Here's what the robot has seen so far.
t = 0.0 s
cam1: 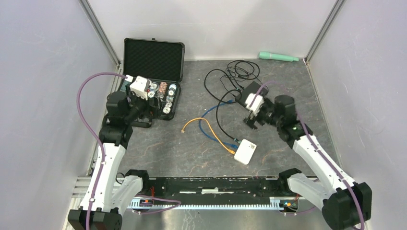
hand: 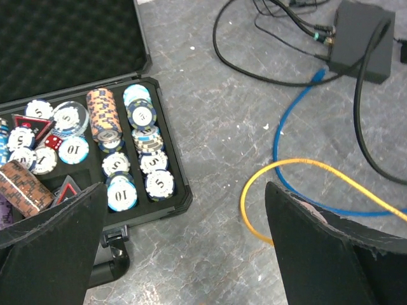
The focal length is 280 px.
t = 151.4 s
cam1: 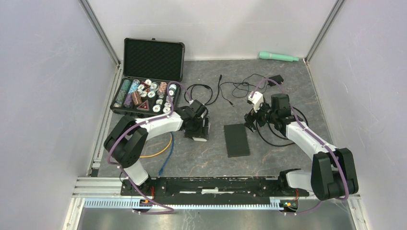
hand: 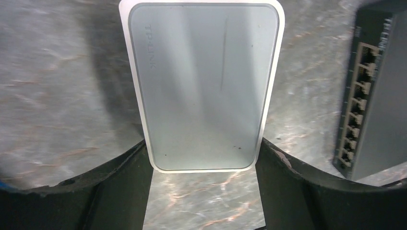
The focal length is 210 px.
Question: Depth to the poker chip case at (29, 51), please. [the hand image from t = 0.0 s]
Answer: 15 inches

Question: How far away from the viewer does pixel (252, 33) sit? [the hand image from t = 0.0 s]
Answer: 21 inches

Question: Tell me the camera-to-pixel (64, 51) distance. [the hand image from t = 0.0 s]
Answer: 16 inches

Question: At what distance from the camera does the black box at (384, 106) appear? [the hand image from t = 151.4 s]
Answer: 6 inches

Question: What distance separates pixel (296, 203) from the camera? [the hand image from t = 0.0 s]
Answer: 4 inches

